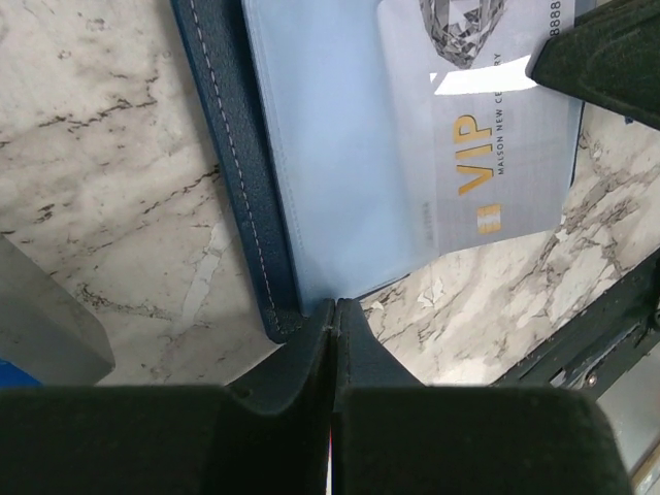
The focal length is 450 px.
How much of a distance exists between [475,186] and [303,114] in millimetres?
69

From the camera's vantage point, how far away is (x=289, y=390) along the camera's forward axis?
0.075 m

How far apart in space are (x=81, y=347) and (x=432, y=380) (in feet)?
0.527

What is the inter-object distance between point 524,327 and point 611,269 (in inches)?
3.59

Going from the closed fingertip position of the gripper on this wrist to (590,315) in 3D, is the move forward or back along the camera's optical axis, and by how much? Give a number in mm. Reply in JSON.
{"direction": "forward", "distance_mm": 145}

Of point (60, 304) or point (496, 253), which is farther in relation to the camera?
point (496, 253)

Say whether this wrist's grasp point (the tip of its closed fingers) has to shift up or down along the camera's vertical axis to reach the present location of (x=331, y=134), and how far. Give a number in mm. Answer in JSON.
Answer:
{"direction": "up", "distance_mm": 51}

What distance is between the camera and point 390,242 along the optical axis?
14.9cm

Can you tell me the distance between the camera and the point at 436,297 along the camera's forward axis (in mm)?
188

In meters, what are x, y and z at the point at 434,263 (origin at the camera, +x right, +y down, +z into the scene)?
(0.043, 0.006, 0.179)

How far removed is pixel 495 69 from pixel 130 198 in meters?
0.111

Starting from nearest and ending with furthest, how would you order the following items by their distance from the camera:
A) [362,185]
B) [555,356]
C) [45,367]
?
1. [45,367]
2. [362,185]
3. [555,356]

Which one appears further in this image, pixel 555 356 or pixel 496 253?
pixel 555 356

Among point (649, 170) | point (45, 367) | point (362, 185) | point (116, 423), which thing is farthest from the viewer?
point (649, 170)

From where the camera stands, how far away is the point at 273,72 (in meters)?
0.107

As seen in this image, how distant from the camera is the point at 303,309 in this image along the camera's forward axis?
142 millimetres

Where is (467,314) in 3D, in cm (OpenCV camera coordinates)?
(6.5, 3.1, 20.7)

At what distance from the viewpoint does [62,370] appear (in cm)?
9.2

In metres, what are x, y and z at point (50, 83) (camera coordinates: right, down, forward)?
(-0.056, -0.033, 0.092)

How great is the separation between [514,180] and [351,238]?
0.064 meters

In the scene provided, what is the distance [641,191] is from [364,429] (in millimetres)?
307

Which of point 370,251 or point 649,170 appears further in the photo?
point 649,170

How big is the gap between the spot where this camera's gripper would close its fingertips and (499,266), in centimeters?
9.8

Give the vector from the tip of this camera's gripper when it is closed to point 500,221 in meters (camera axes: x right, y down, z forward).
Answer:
(0.061, -0.030, 0.014)

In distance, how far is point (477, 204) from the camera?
0.157 metres

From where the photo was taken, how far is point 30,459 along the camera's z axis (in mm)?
31

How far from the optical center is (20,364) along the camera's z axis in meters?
0.087
